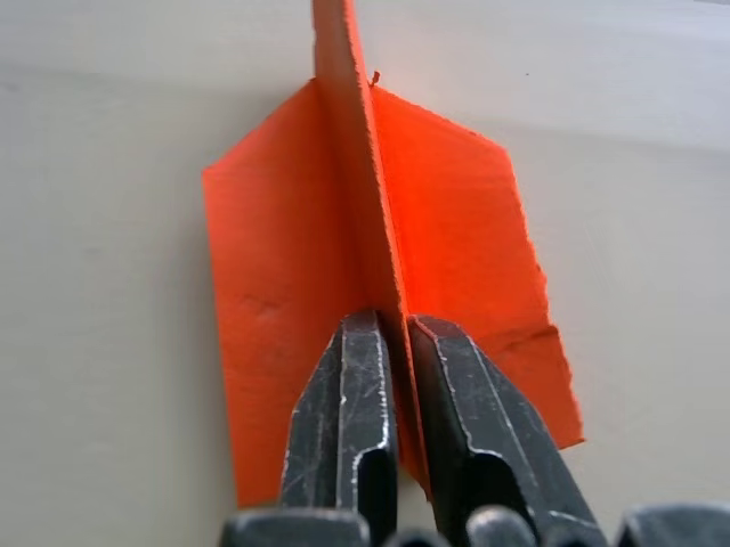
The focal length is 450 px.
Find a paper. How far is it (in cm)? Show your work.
Location: (327, 245)
Edges: (212, 260), (524, 224)
Size in pixels = √((524 - 212)² + (260 - 224)²) = 314 px
Real size ≈ 8.1 cm
Distance from the camera = focal length × real size / size in pixels = 450 × 8.1 / 314 = 11.6 cm
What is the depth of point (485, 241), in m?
0.117
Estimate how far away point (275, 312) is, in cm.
10.6
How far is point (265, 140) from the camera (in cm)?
11.9
